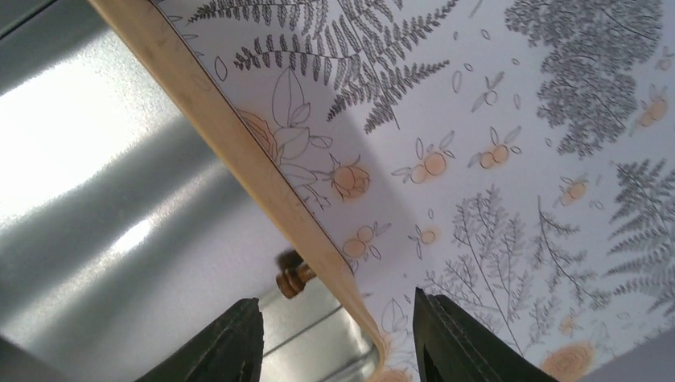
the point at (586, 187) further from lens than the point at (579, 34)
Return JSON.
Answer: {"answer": true}
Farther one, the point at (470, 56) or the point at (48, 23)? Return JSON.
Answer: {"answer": "point at (470, 56)"}
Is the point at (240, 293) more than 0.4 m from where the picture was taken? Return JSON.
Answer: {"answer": false}
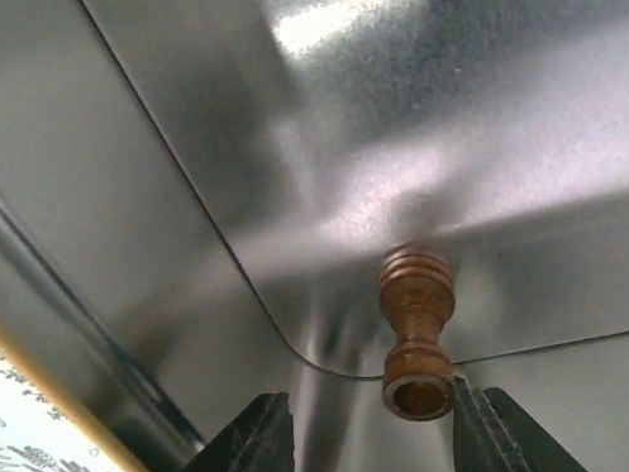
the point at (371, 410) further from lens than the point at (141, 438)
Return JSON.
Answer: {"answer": true}
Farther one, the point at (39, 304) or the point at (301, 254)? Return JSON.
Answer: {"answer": "point at (301, 254)"}
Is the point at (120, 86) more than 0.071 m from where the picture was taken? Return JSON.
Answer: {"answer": true}
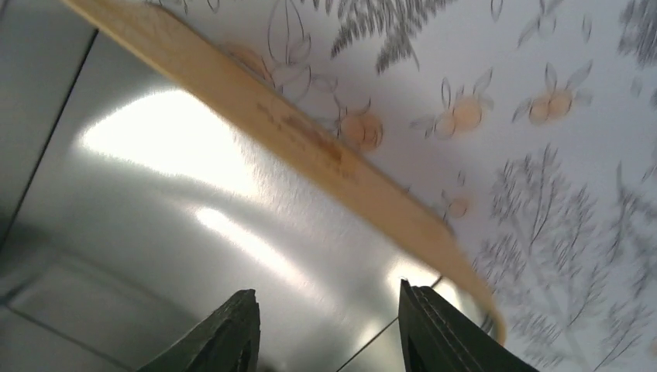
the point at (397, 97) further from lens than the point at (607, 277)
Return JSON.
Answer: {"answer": false}
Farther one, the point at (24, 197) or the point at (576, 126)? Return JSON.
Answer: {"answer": "point at (24, 197)"}
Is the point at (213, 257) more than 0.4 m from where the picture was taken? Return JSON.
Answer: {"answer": false}
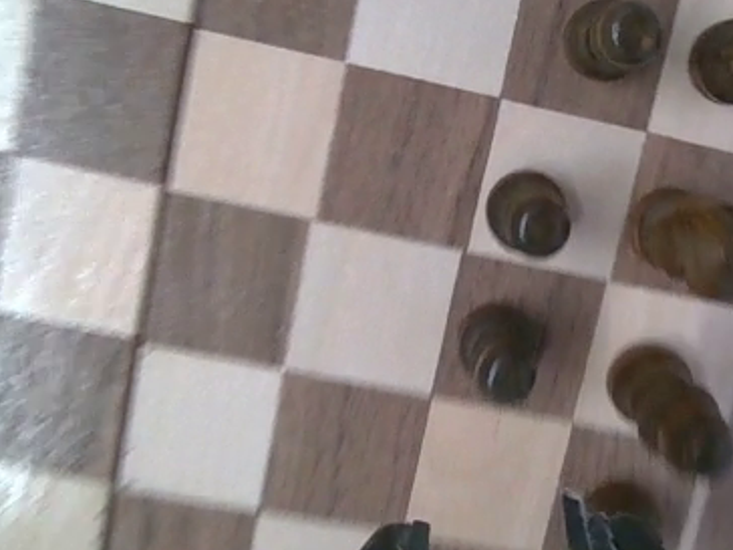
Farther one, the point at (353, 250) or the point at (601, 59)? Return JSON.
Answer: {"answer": "point at (353, 250)"}
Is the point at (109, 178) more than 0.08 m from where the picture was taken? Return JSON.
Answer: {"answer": true}
